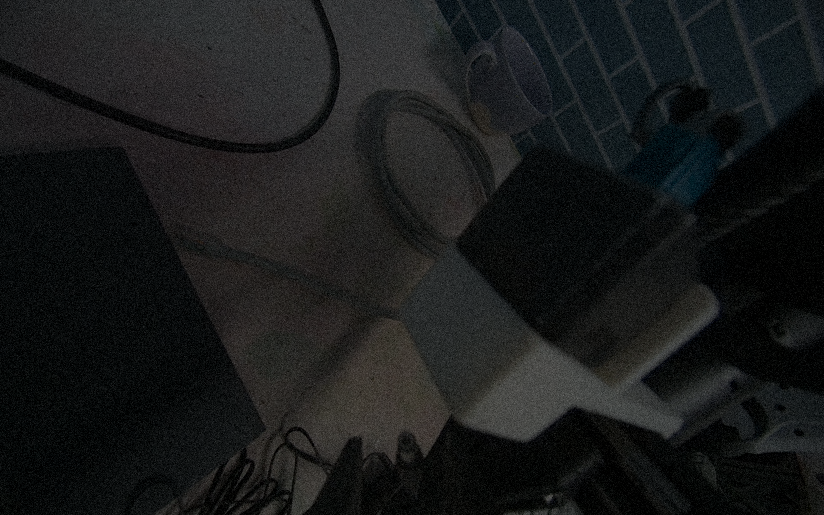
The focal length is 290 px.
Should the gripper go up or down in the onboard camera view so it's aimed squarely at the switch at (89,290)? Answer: up
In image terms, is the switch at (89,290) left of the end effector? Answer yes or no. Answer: Yes
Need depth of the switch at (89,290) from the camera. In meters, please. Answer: 0.132
